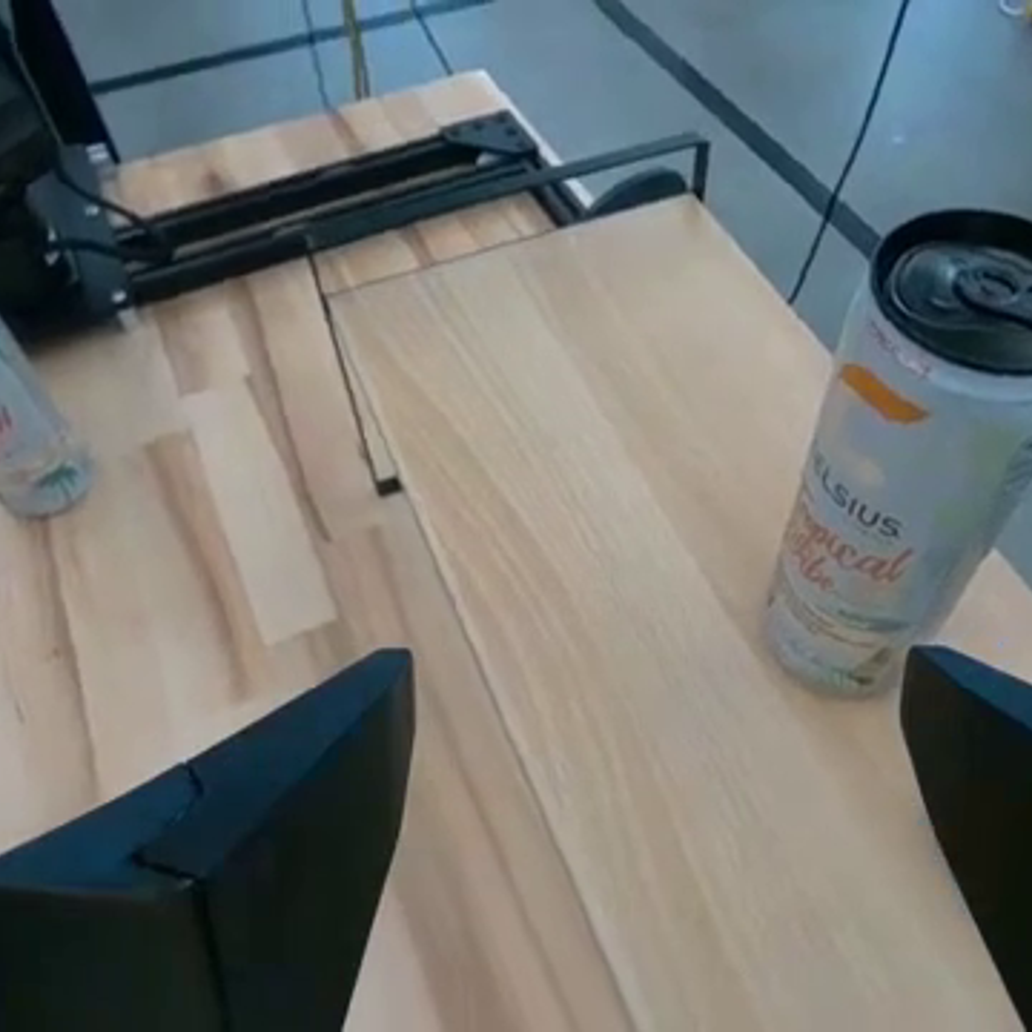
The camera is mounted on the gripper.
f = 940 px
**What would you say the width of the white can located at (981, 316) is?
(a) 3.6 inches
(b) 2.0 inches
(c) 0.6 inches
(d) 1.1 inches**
(b) 2.0 inches

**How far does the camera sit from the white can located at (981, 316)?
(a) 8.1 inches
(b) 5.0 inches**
(a) 8.1 inches

